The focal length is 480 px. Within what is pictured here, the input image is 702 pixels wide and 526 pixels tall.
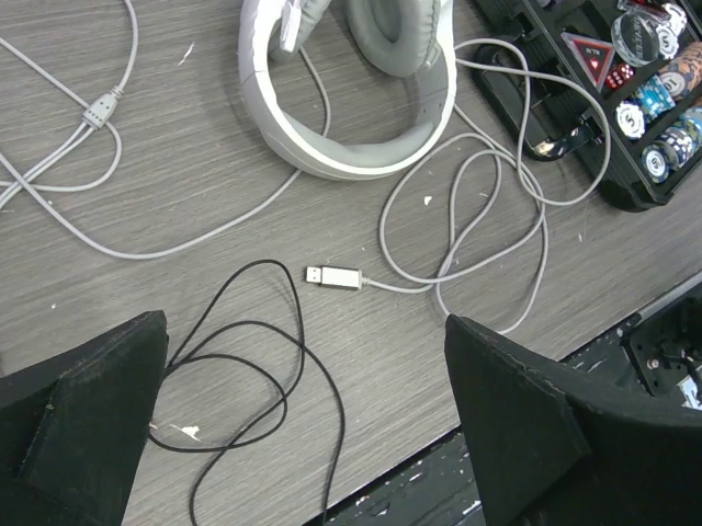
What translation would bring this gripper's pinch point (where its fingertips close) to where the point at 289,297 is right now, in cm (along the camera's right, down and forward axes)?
(-3.5, 0.9, 22.5)

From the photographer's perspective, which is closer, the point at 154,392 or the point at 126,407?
the point at 126,407

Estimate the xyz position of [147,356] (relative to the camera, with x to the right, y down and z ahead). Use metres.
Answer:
(-0.057, 0.026, 0.127)

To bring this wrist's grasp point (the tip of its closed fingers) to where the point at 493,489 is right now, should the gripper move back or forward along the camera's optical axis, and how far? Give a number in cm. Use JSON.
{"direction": "back", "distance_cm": 3.5}

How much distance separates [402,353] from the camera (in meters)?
0.406

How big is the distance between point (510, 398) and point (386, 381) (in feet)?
0.984

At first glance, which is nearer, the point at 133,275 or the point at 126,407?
the point at 126,407

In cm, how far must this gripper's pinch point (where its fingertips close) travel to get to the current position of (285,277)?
23.0

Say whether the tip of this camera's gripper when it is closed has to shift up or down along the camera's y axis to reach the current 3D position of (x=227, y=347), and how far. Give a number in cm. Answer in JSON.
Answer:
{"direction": "down", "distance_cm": 4.5}

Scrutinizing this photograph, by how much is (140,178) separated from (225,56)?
129 mm

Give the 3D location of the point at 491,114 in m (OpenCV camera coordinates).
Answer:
(0.142, -0.151, 0.495)

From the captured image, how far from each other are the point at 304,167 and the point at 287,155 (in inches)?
0.68

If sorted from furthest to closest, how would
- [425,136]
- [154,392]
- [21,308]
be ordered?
[425,136] > [21,308] > [154,392]

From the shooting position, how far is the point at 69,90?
33.0cm

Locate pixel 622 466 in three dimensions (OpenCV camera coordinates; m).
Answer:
(0.037, 0.028, 0.068)

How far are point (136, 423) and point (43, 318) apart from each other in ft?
0.774

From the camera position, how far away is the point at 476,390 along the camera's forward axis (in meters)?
0.124

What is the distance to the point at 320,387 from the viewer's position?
371 millimetres

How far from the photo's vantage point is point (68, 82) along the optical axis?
333 millimetres

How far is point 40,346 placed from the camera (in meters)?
0.297

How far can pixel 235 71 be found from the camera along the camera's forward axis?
38.8cm

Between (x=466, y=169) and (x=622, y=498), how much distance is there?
0.426 metres

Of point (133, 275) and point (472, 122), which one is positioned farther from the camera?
point (472, 122)

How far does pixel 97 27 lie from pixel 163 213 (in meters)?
0.154

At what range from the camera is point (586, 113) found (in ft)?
1.571

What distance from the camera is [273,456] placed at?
347mm

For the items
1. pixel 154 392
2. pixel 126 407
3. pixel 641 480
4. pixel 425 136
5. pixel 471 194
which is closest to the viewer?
pixel 641 480
